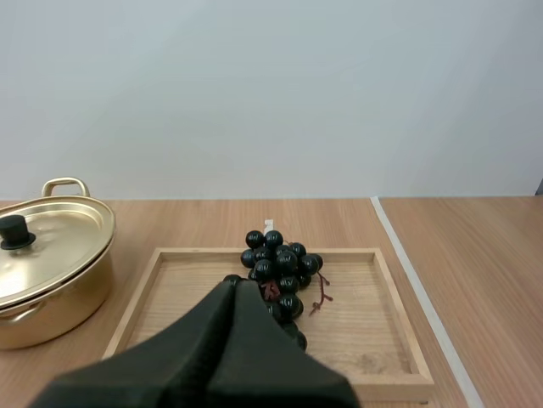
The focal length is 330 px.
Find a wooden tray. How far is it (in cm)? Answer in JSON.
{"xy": [361, 335], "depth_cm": 29.7}
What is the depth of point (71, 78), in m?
0.42
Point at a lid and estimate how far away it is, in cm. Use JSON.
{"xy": [53, 235], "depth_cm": 31.7}
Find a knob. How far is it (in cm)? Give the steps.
Pixel: (13, 229)
Edge pixels: (17, 215), (17, 248)
Apparent size = 248 - 215 = 33 px
Physical size ~ 3.0 cm
Distance from the camera = focal length * physical size / apparent size = 330 * 3.0 / 33 = 30.0 cm
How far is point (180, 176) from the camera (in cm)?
49.6
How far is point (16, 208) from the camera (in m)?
0.36
